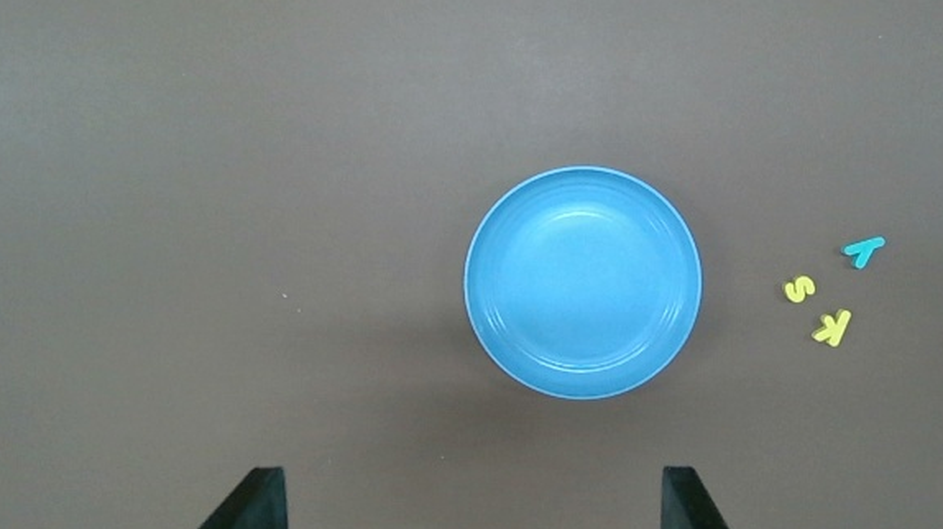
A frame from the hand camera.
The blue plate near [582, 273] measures twenty centimetres across.
